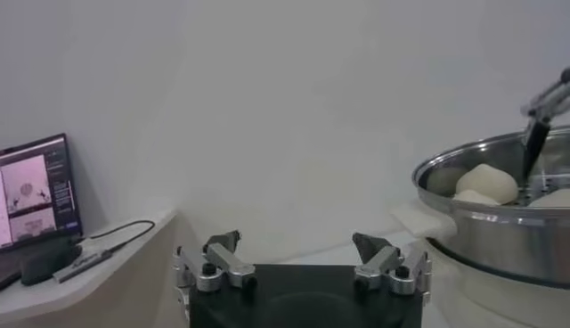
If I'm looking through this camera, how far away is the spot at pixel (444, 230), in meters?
0.316 meters

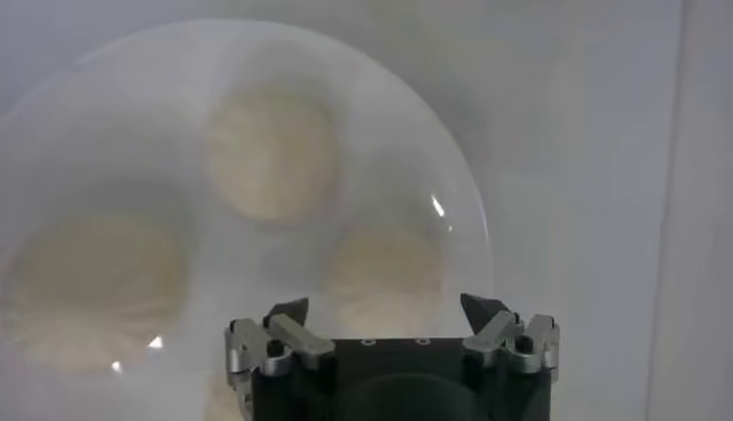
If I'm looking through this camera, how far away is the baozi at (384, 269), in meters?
0.269 meters

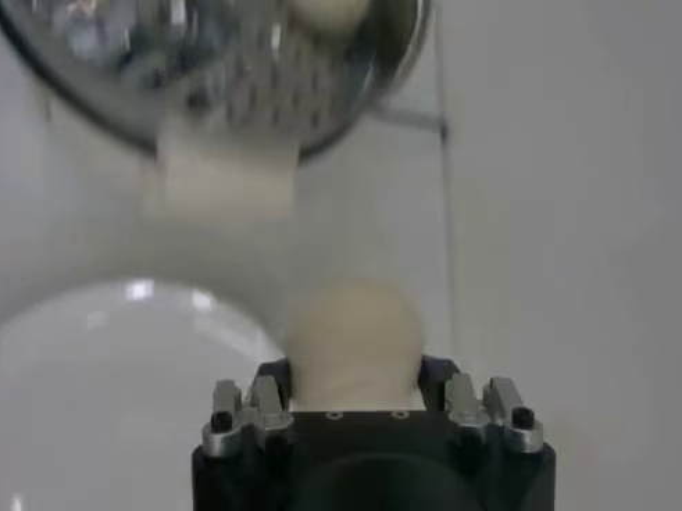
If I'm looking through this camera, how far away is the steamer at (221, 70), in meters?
0.330 meters

